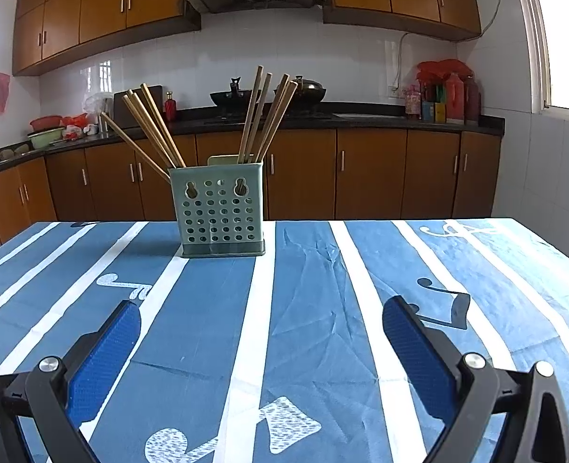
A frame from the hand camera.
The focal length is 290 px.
Need depth of pixel x=206, y=79 from the camera. Answer in meters. Just the number.
Answer:
1.81
Need depth of pixel x=408, y=172 from the camera. Answer in meters. Just the number.
Answer:
1.54
Need depth of pixel x=445, y=158 from the camera. Answer in meters. Just the number.
Answer:
1.50
Need depth of pixel x=429, y=288 from the camera. Answer in meters. Just the number.
Answer:
0.35
Need depth of pixel x=249, y=273 from the camera. Answer in meters. Just the number.
Answer:
0.39
